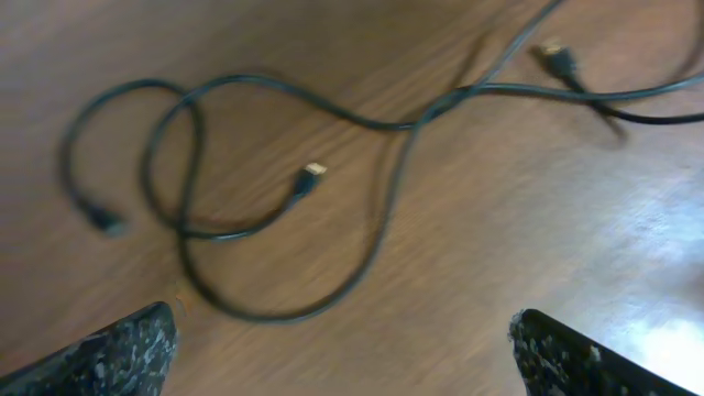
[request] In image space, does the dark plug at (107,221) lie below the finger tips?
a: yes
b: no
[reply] b
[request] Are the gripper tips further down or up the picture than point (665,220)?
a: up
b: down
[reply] b
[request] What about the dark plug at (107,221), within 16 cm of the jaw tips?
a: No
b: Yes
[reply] a
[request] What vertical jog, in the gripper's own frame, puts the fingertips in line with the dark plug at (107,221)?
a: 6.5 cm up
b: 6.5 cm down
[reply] b
